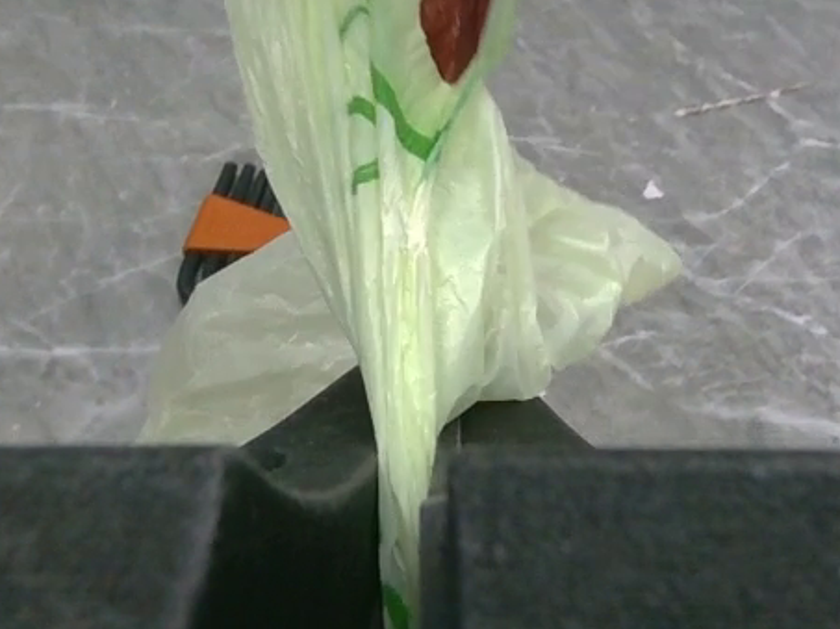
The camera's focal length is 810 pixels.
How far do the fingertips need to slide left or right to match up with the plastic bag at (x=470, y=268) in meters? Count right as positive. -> +0.005
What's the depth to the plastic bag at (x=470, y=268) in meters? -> 0.102
